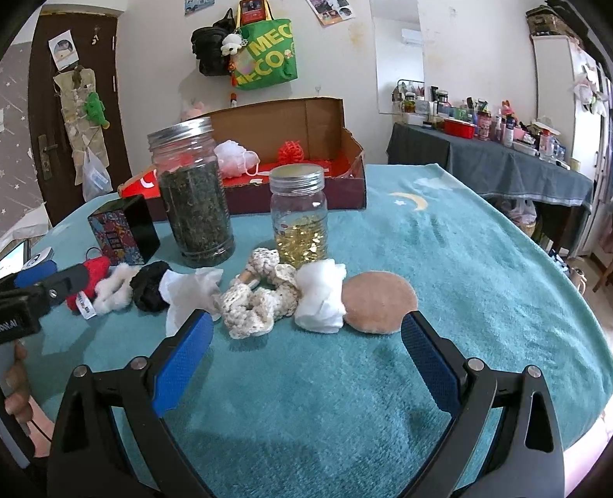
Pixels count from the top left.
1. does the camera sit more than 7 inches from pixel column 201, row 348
No
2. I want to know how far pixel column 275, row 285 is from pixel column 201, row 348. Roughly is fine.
3 inches
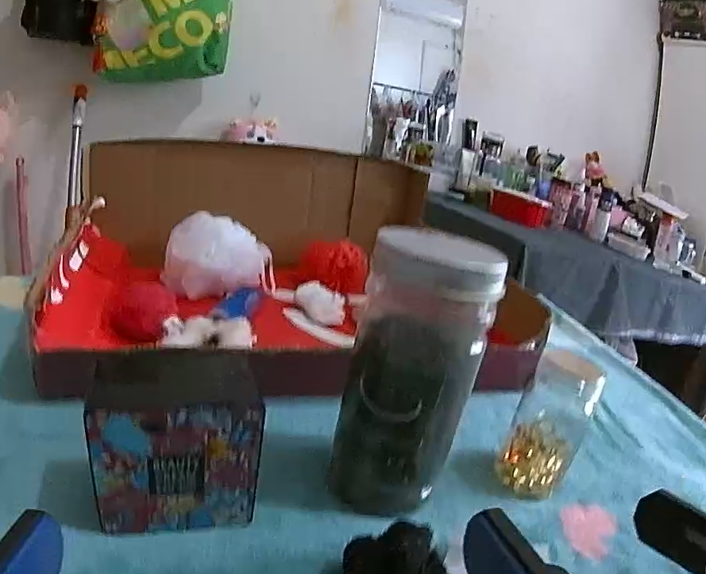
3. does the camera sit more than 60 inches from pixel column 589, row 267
No
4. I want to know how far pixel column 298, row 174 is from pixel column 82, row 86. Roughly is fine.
38 inches
